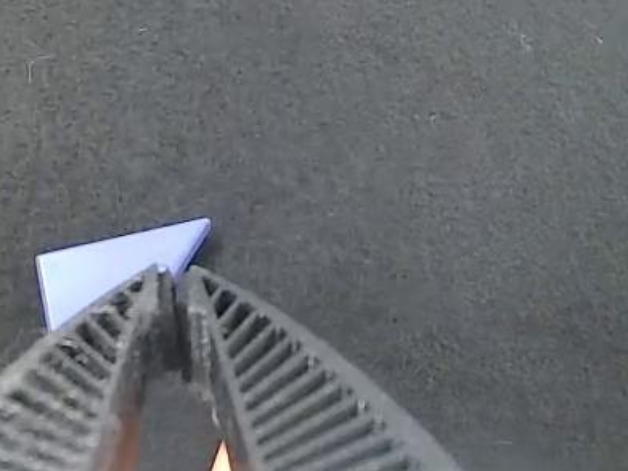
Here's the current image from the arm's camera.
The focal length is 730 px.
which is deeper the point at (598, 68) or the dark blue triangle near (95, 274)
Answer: The farther one is the point at (598, 68).
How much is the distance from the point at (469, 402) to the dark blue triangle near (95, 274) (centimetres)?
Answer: Looks like 10 centimetres.
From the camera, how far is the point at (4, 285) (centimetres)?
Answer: About 19 centimetres.
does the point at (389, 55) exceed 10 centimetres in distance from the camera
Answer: yes
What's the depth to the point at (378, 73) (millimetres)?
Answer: It's 237 millimetres away.
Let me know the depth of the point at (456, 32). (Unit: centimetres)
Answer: Approximately 25 centimetres.
